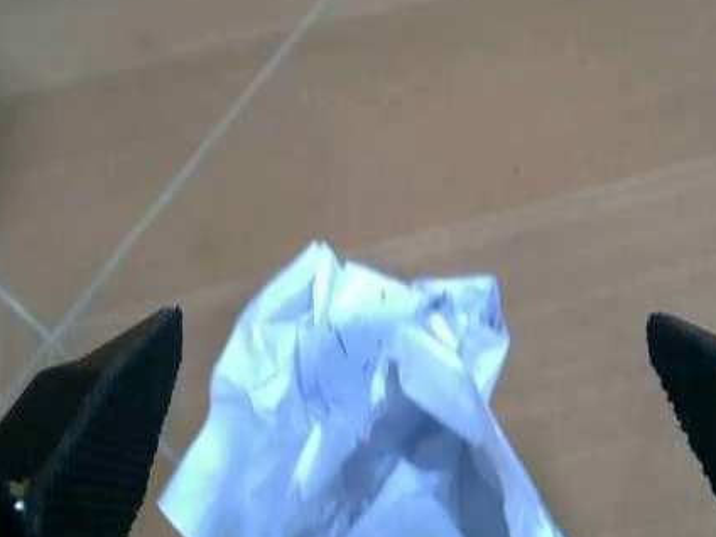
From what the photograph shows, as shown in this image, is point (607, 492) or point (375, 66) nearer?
point (607, 492)

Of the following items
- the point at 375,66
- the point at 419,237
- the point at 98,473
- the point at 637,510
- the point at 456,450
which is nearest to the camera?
the point at 98,473

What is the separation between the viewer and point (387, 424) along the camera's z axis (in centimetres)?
16.5

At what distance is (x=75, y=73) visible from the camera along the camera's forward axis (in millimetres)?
334

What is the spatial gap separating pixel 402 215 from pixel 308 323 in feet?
0.324

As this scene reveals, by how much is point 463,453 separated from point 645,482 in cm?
9.4

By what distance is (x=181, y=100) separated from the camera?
0.317 meters

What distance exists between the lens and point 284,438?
0.603 ft

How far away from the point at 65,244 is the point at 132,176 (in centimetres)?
4.3

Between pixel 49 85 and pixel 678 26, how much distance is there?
0.372 m

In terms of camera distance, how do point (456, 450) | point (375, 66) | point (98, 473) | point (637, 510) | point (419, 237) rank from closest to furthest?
point (98, 473)
point (456, 450)
point (637, 510)
point (419, 237)
point (375, 66)

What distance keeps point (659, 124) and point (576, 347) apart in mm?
116

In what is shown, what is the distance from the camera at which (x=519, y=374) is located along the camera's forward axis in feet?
0.744

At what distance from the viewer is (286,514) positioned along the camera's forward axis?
172 millimetres

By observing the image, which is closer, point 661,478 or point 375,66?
point 661,478

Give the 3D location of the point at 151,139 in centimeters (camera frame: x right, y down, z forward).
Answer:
(-11.5, -5.4, 30.4)

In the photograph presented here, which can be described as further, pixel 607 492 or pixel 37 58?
pixel 37 58

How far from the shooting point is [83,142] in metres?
0.307

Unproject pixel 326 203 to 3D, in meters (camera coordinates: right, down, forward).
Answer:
(-0.016, -0.024, 0.275)

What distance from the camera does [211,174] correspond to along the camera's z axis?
28.9cm

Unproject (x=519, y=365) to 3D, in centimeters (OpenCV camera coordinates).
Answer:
(6.8, 3.1, 22.8)

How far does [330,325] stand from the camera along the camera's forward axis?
18.1 cm

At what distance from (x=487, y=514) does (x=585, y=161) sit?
0.175 meters
